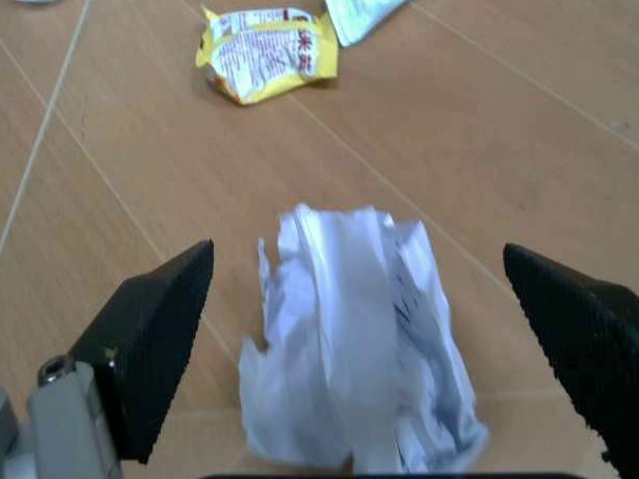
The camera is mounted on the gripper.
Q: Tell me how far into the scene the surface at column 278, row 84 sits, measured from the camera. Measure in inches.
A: Estimated at 10.9 in.
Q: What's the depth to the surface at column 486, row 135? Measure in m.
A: 0.257 m from the camera.
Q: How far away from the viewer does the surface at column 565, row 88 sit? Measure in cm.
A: 26.9 cm, roughly.
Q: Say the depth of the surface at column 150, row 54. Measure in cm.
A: It's roughly 31.2 cm from the lens.
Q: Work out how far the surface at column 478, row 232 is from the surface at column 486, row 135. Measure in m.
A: Around 0.066 m.
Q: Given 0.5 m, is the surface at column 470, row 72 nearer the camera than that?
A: yep
